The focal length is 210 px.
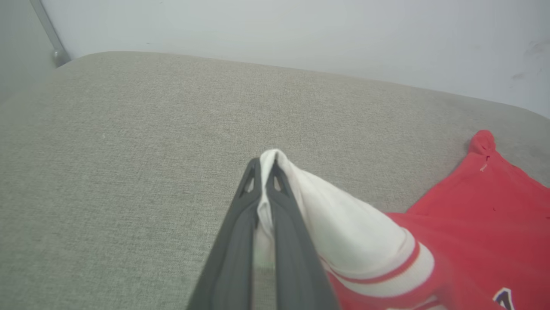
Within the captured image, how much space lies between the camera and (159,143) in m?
0.227

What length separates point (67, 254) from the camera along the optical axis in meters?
0.149

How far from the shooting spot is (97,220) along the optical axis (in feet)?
0.549

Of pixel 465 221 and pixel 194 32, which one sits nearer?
pixel 465 221

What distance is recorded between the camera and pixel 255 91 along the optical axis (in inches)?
12.80

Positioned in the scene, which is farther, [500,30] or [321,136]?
[500,30]

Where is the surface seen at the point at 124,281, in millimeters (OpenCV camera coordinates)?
(-107, 96, 145)

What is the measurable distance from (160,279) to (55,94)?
1.009 feet

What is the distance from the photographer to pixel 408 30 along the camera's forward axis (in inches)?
21.26

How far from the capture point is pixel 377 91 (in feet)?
1.251

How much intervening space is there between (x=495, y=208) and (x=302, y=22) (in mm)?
537

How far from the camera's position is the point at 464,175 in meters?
0.239

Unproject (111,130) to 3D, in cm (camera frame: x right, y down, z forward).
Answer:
(-18.5, -2.0, 23.4)

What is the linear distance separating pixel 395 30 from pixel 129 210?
2.233 feet

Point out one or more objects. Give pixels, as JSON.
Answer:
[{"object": "white sleeve", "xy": [344, 241]}]

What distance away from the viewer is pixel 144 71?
34.0cm

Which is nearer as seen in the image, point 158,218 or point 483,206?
point 158,218

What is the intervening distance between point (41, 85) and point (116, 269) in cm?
32.7
